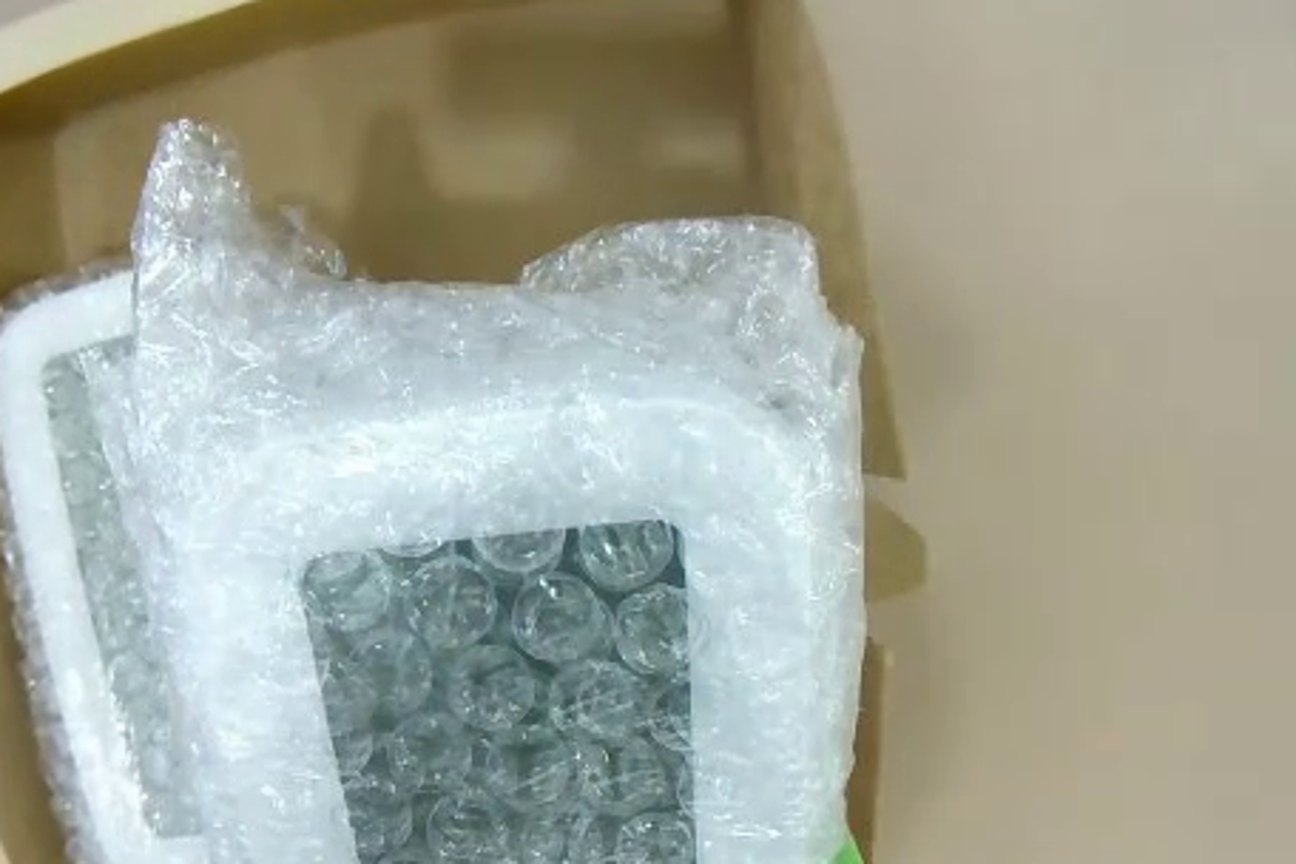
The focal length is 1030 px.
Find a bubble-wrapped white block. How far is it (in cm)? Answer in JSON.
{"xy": [470, 808], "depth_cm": 11.4}
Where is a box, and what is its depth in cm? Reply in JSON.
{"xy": [470, 83], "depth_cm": 22.4}
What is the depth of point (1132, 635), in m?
0.247
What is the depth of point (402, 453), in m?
0.099
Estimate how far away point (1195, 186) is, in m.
0.209
